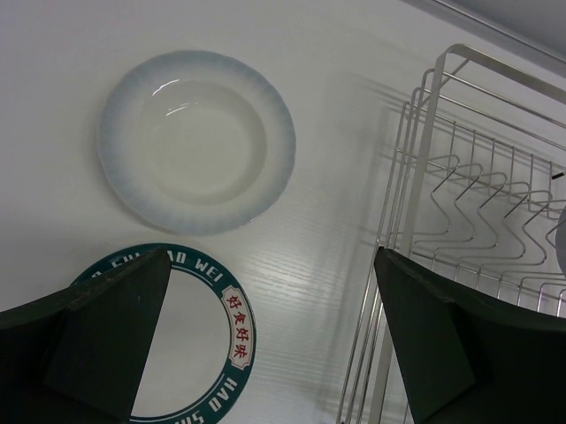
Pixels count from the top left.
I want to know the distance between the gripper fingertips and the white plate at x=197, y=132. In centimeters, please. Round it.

Close to 24cm.

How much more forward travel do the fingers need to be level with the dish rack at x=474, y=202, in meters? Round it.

0.20m or so.

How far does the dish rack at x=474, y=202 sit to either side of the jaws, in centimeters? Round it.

Roughly 24cm right.

